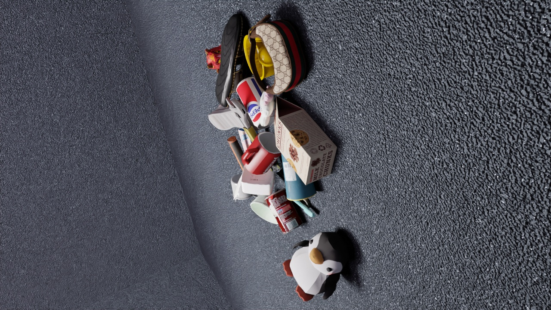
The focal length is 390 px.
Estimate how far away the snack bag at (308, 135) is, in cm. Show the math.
Endpoints: (276, 98), (332, 170)
Real span ≈ 21.3 cm
Span in pixels = sqrt((332 - 276)^2 + (170 - 98)^2) = 91 px
Distance = focal length * real span / span in pixels = 390 * 21.3 / 91 = 91.3 cm
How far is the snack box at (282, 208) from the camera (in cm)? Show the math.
Endpoints: (273, 193), (293, 228)
Real span ≈ 12.2 cm
Span in pixels = sqrt((293 - 273)^2 + (228 - 193)^2) = 40 px
Distance = focal length * real span / span in pixels = 390 * 12.2 / 40 = 119.0 cm
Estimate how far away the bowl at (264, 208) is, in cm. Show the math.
Endpoints: (260, 195), (271, 223)
Real span ≈ 9.8 cm
Span in pixels = sqrt((271 - 260)^2 + (223 - 195)^2) = 30 px
Distance = focal length * real span / span in pixels = 390 * 9.8 / 30 = 127.4 cm
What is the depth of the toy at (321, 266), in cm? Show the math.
Endpoints: (323, 231), (323, 299)
Real span ≈ 17.1 cm
Span in pixels = 299 - 231 = 68 px
Distance = focal length * real span / span in pixels = 390 * 17.1 / 68 = 98.1 cm
